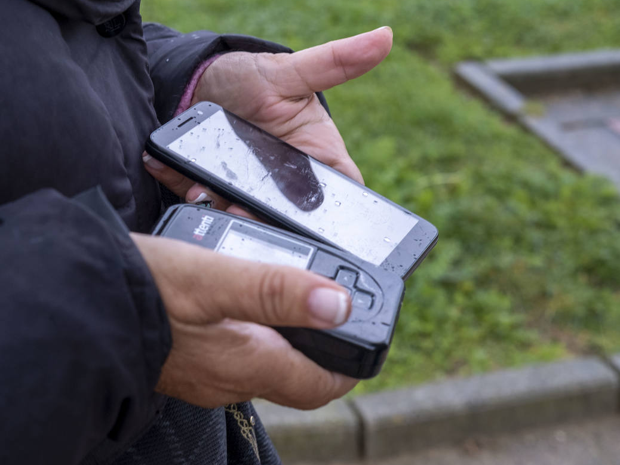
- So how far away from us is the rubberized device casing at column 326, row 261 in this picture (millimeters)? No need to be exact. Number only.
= 479
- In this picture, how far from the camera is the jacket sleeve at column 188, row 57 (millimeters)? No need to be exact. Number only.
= 561
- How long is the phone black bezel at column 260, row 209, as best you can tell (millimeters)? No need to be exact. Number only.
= 143
